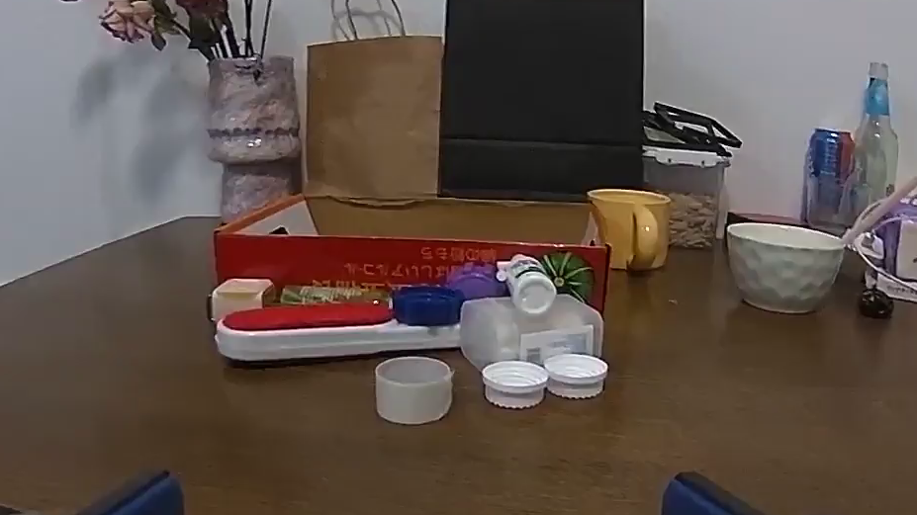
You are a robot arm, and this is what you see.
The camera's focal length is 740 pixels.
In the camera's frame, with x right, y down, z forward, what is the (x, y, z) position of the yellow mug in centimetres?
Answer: (22.0, -8.9, 76.1)
